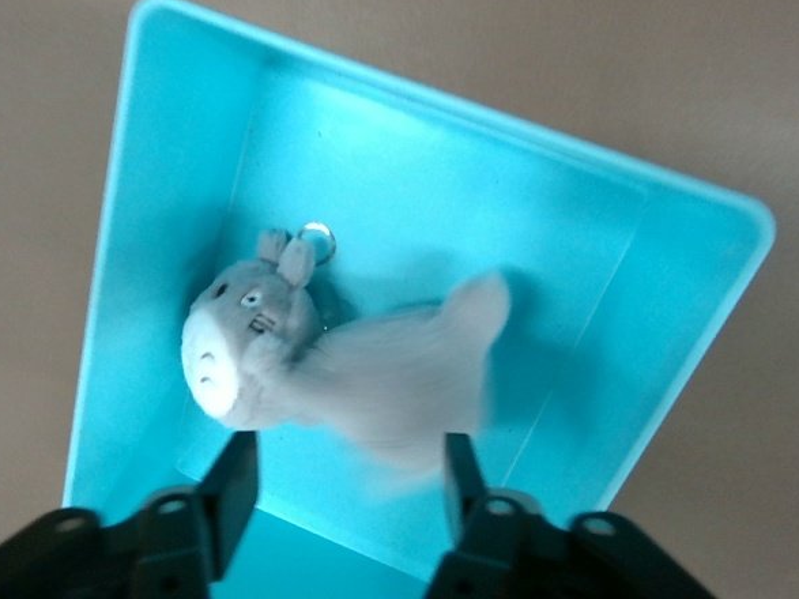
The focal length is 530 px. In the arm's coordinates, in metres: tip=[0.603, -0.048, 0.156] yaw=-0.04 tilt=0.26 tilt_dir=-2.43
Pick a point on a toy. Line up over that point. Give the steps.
Toy: at (351, 368)
Where the gripper would land: (409, 329)
Offset right in the picture ~ -0.027 m
Offset up in the picture ~ -0.015 m
Picture right, in the arm's axes = (cos(yaw), sin(yaw)) = (cos(-0.04), sin(-0.04)) = (0.999, -0.040)
Picture up, in the arm's axes = (-sin(yaw), cos(yaw)) = (0.040, 0.999)
Move = offset right * picture right + offset up * picture up = -0.027 * (0.999, -0.040) + (-0.015) * (0.040, 0.999) = (-0.028, -0.014) m
New position = tip + move = (0.603, -0.048) + (-0.028, -0.014) = (0.575, -0.062) m
Distance to move = sqrt((-0.028)**2 + (-0.014)**2) = 0.031 m
Lined up before moving (within 0.02 m)? 0.031 >= 0.02, so no
